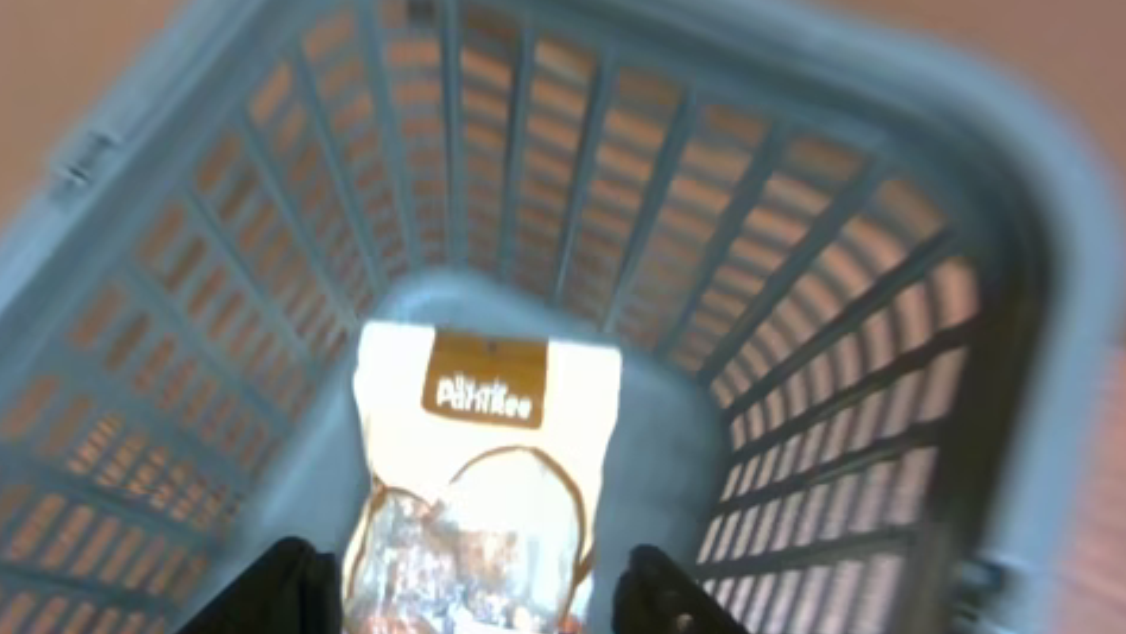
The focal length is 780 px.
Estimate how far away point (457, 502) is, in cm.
43.9
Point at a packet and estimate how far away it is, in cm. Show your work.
Position in the image: (485, 409)
Opposite edges: (370, 502), (592, 525)
Size in the image = √((592 - 370)² + (525 - 502)²) = 223 px
Actual size ≈ 12.7 cm
Distance = focal length · actual size / size in the image = 780 · 12.7 / 223 = 44.4 cm
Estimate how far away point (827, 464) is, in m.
0.305
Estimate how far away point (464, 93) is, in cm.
35.1
